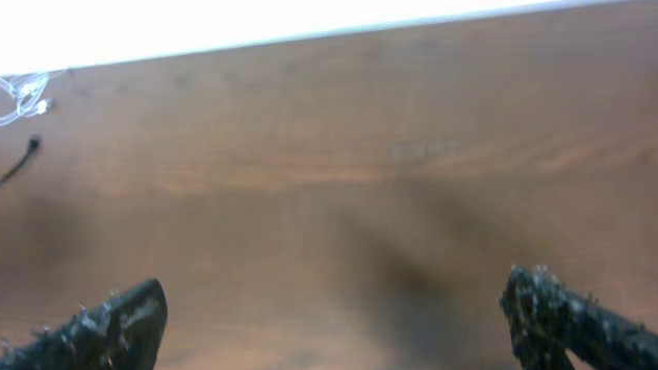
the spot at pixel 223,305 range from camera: 31.6cm
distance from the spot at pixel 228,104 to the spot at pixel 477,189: 36.9cm
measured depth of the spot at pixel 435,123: 42.5cm
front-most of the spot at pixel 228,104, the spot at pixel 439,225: the spot at pixel 439,225
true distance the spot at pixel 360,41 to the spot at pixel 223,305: 46.5cm
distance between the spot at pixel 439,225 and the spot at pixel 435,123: 14.9cm
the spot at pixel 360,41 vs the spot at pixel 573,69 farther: the spot at pixel 360,41
